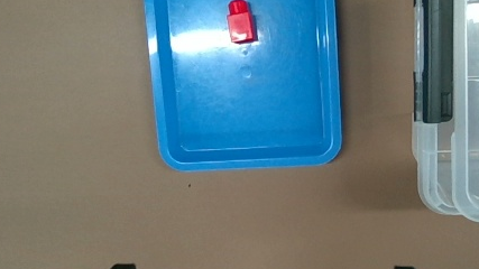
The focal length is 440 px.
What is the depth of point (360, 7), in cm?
61.5
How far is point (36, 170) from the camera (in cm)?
67.2
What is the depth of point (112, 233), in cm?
68.0
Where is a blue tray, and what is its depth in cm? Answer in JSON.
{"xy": [171, 56], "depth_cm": 63.4}
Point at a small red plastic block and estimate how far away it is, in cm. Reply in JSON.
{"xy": [241, 21], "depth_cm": 59.4}
